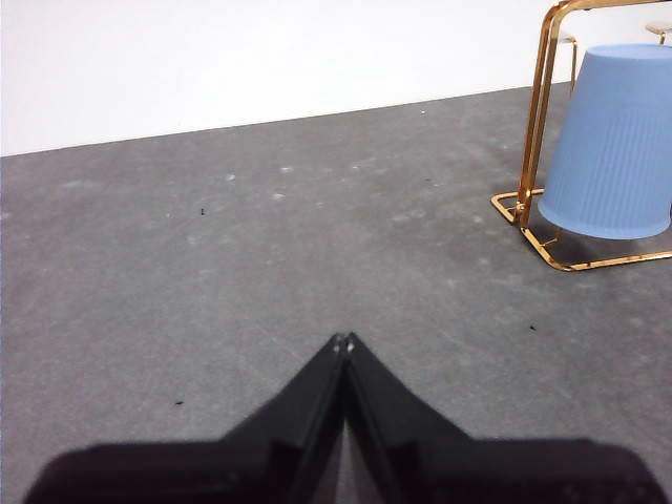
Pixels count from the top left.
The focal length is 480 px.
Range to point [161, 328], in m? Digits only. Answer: 0.324
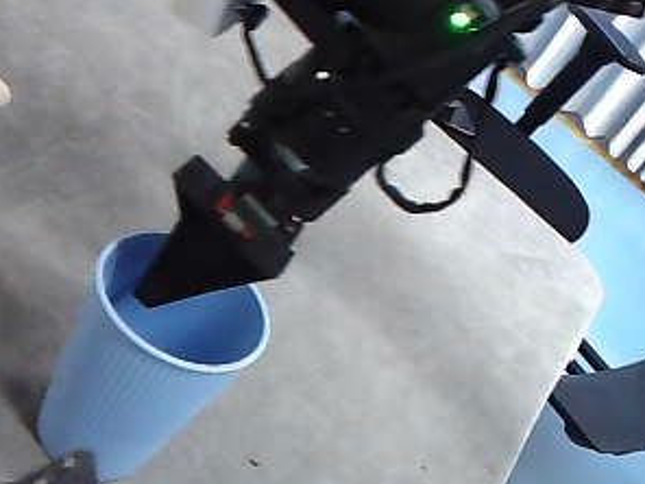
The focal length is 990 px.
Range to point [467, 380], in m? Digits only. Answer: 0.714
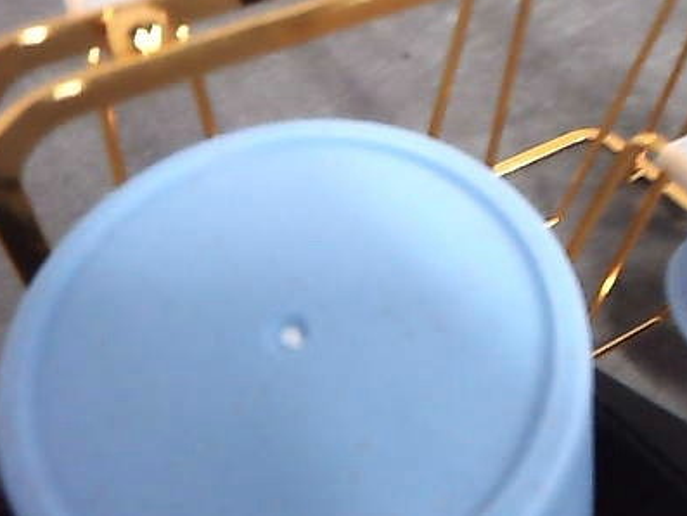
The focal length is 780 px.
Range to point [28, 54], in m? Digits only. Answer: 0.102
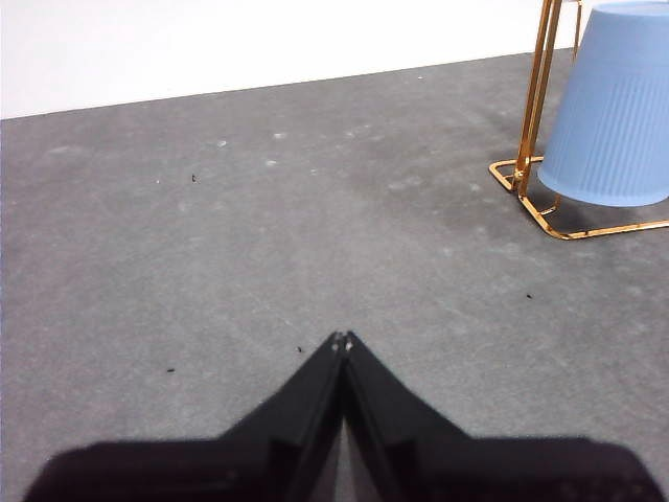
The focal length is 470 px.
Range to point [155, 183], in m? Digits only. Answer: 0.449
